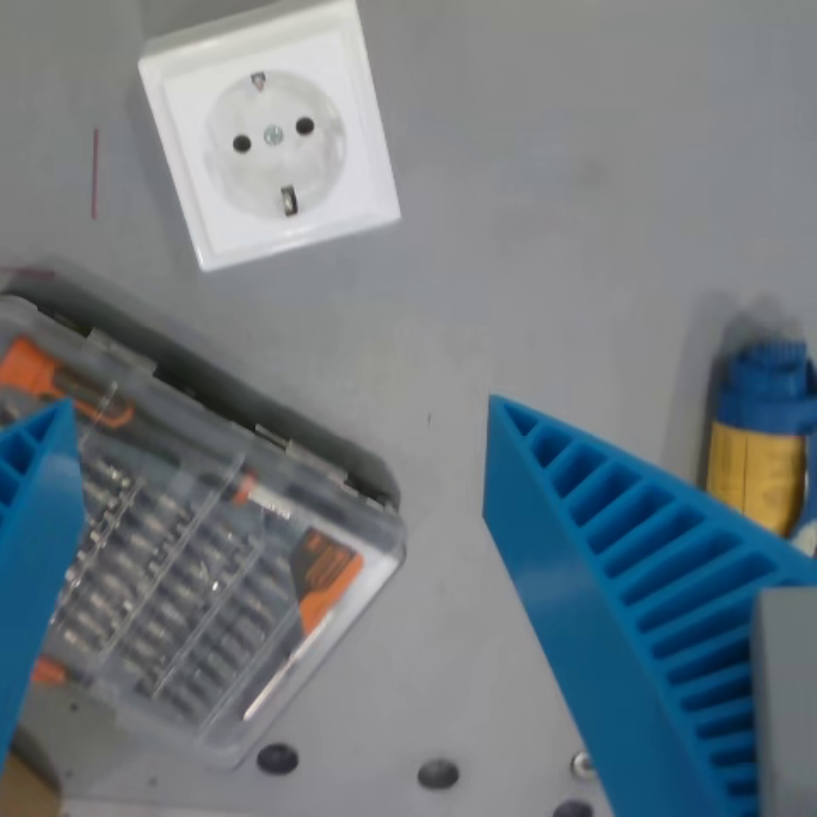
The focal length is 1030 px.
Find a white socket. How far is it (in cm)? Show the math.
Position in the image: (262, 101)
Edges: (168, 156), (375, 102)
Size in the image = sqrt((375 - 168)^2 + (156 - 102)^2) = 214 px
Actual size ≈ 6.0 cm
Distance from the camera = focal length * actual size / size in the image = 1030 * 6.0 / 214 = 28.9 cm
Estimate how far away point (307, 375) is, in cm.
37.0
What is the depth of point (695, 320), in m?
0.362
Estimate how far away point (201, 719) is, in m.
0.407
